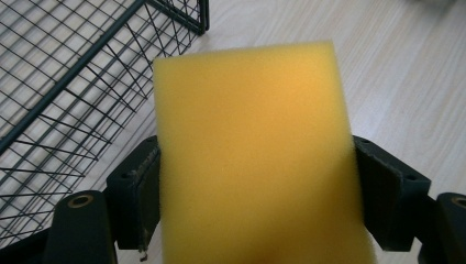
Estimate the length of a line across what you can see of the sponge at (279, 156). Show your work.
Actual span ≈ 6.9 cm
Opposite edges: (160, 166), (354, 151)
Span in the image = √((354 − 160)² + (166 − 151)²) = 195 px
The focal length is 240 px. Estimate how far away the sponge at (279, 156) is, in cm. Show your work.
Depth = focal length × actual span / span in the image = 240 × 6.9 / 195 = 8.5 cm
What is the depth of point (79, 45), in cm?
18.2
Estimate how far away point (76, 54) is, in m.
0.179
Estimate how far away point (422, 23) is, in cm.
21.1
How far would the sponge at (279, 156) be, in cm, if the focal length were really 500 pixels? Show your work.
Depth = focal length × actual span / span in the image = 500 × 6.9 / 195 = 17.7 cm
